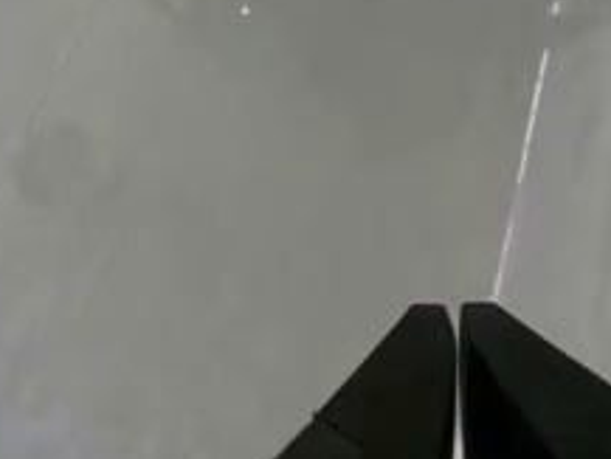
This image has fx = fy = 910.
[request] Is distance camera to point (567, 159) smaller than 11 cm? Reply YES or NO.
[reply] NO
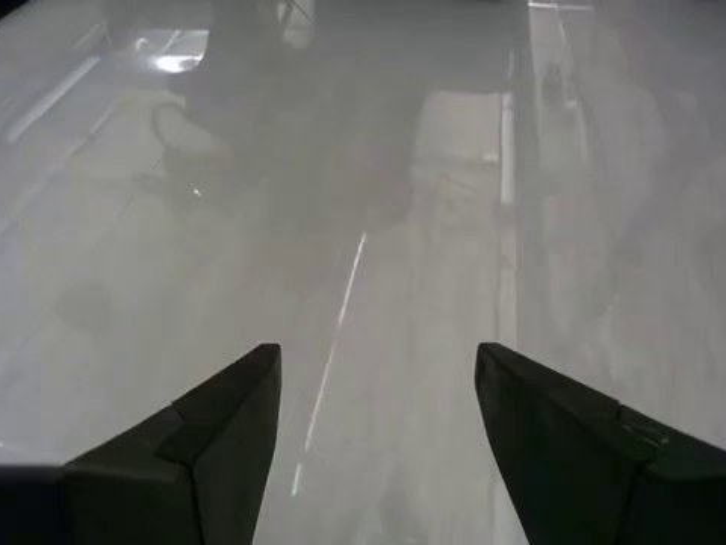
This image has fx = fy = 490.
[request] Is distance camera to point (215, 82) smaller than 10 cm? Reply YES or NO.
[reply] NO
